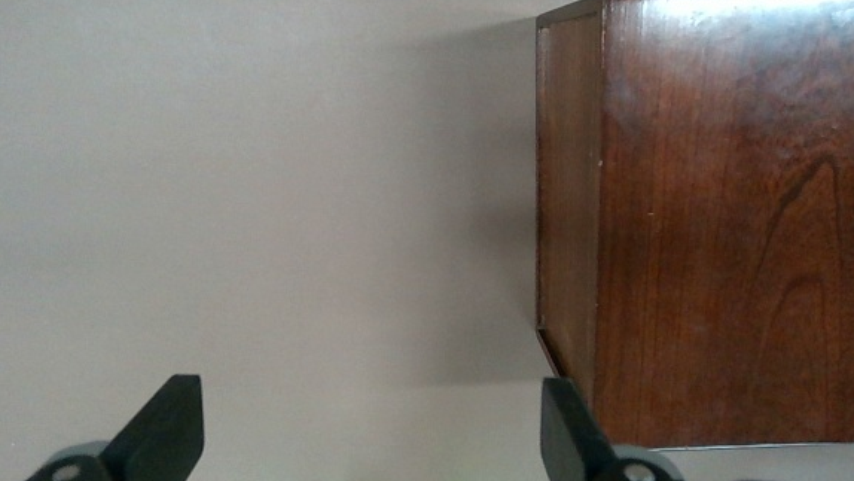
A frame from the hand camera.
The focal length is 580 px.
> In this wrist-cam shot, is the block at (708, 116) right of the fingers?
Yes.
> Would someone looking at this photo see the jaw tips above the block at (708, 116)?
No.
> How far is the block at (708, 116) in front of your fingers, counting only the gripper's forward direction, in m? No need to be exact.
Approx. 0.24 m.
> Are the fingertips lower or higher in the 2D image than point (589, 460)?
Higher.
